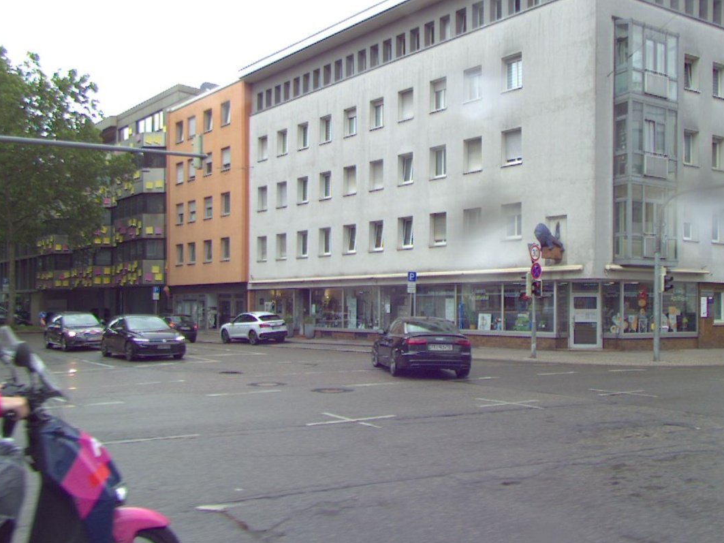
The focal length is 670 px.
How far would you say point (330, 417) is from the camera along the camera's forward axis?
9.13 meters

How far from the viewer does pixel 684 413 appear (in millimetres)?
9376

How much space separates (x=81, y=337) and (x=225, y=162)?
778 inches

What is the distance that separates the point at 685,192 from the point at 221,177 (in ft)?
90.6

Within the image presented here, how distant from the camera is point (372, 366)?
16.0 meters

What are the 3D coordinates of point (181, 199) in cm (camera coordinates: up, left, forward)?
(487, 1278, 4778)

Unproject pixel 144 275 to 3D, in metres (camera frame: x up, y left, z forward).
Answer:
(-0.34, 16.45, 50.52)

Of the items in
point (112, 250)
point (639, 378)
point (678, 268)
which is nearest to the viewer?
point (639, 378)

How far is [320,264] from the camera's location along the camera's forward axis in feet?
120

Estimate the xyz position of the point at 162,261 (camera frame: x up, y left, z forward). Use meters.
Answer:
(0.73, 15.00, 50.43)

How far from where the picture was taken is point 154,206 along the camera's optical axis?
1999 inches

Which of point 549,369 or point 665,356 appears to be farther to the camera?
point 665,356

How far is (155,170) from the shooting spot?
5081cm

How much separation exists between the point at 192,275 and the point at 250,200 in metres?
8.06

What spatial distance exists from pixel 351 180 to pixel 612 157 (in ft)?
45.2

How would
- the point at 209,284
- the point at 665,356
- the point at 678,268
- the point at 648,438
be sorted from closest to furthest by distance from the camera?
the point at 648,438 < the point at 665,356 < the point at 678,268 < the point at 209,284

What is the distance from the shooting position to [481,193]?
28664mm

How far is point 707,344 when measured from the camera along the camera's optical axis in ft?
88.1

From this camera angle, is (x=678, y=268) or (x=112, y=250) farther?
(x=112, y=250)

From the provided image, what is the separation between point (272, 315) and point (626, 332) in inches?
689

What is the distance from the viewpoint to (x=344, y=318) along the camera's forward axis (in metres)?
38.9

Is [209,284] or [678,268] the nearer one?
[678,268]

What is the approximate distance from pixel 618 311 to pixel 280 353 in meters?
13.6
